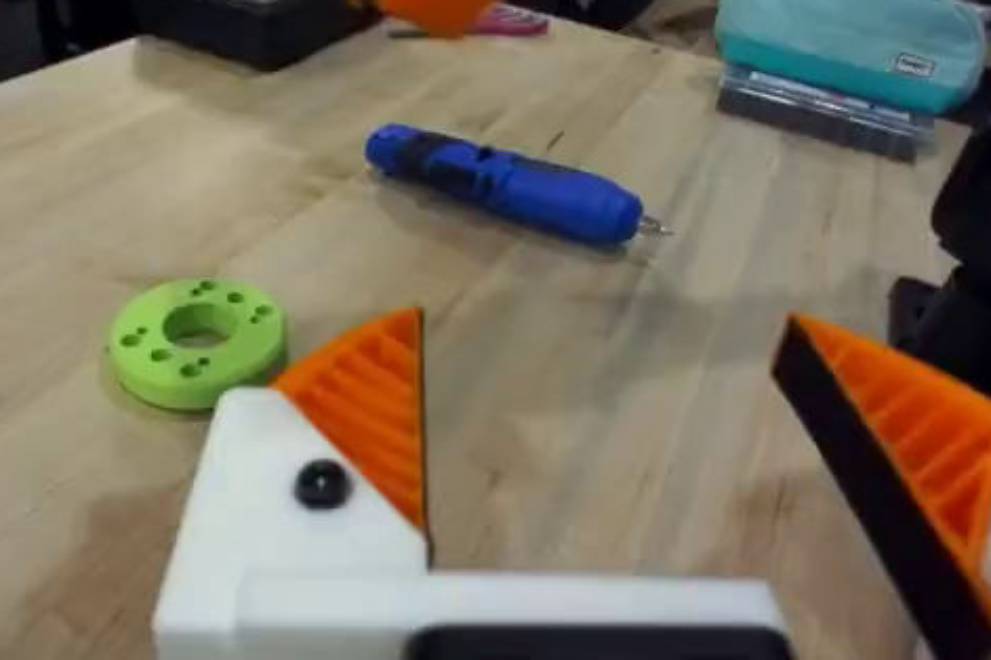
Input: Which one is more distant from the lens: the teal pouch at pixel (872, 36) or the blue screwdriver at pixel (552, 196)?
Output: The teal pouch.
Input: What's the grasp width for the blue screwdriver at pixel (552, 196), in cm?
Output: 4.2 centimetres.
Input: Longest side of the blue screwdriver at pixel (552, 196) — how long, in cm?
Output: 23.3 centimetres.
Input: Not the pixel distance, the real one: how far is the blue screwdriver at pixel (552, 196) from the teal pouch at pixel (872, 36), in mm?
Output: 423 millimetres.
